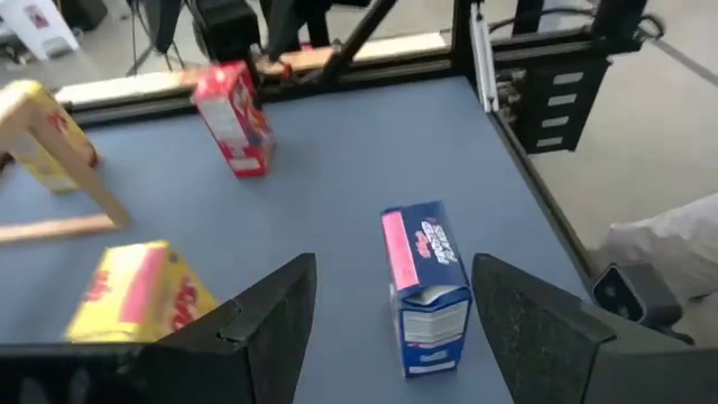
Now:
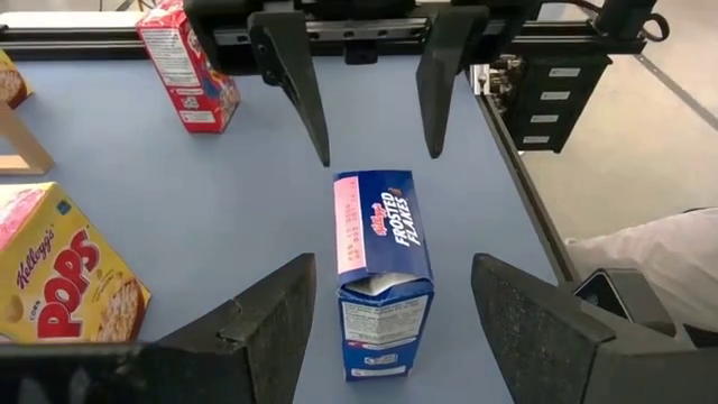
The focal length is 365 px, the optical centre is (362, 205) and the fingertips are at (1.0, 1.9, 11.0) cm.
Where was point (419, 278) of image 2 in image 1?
[459, 288]
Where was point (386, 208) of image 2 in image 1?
[427, 234]
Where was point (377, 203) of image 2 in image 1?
[419, 231]
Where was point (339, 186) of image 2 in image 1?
[386, 220]
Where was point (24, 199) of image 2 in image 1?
[152, 256]
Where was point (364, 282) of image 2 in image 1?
[417, 295]
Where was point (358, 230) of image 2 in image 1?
[408, 255]
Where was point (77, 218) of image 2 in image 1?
[182, 265]
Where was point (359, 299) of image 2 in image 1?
[416, 307]
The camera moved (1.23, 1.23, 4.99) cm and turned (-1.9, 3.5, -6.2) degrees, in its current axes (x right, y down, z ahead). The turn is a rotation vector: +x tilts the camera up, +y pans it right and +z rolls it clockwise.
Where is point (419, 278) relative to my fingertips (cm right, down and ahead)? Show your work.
Same point in image 1: (459, 288)
Lens distortion: small
Without the rotation = (459, 288) rotated by (1.9, -3.5, 6.2) degrees = (426, 283)
Parallax in x = 426 - 419 = 7 px, too small to triangulate
Depth: about 14.8 cm
Right of the camera = (x - centre x) * depth / focal length = (419 - 362) * 14.8 / 365 = 2.3 cm
Down from the camera = (y - centre y) * depth / focal length = (278 - 205) * 14.8 / 365 = 3.0 cm
Offset = (right, down, depth) - fingertips = (2.3, 3.0, 14.8) - (1.0, 1.9, 11.0) = (1.3, 1.1, 3.8) cm
Between the fingers? no
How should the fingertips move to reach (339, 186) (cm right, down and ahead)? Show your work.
Same point in image 1: (386, 220)
Lens distortion: small
Without the rotation = (386, 220) rotated by (1.9, -3.5, 6.2) degrees = (363, 209)
Parallax in x = 363 - 339 = 24 px
Pixels from centre = 363 - 362 = 1 px
Depth = (focal length * move right - pixels from centre * move ahead) / parallax = (365 * 1.23 - 1 * 4.99) / 24 = (448.95 - 4.99) / 24 = 443.96 / 24 = 18.5 cm
Right of the camera = (x - centre x) * depth / focal length = (339 - 362) * 18.5 / 365 = -1.2 cm
Down from the camera = (y - centre y) * depth / focal length = (186 - 205) * 18.5 / 365 = -1.0 cm
Offset = (right, down, depth) - fingertips = (-1.2, -1.0, 18.5) - (1.0, 1.9, 11.0) = (-2.2, -2.9, 7.5) cm
Between the fingers? no
